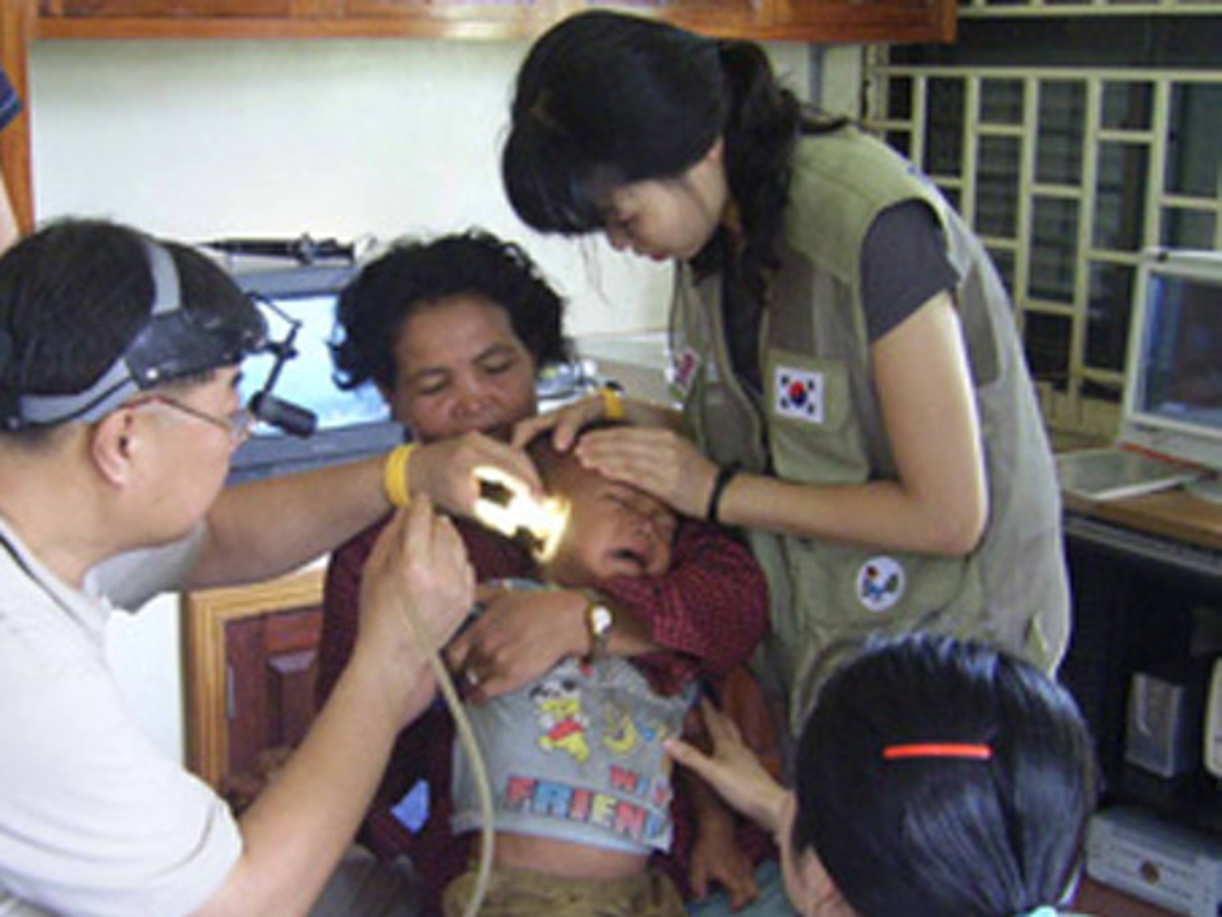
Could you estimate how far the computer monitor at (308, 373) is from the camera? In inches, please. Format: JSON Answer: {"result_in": 135.3}
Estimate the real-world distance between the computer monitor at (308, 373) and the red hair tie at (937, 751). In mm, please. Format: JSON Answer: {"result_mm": 1664}
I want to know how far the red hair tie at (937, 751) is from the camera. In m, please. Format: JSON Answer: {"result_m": 1.898}
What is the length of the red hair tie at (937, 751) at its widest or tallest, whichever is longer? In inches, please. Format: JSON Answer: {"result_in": 3.0}
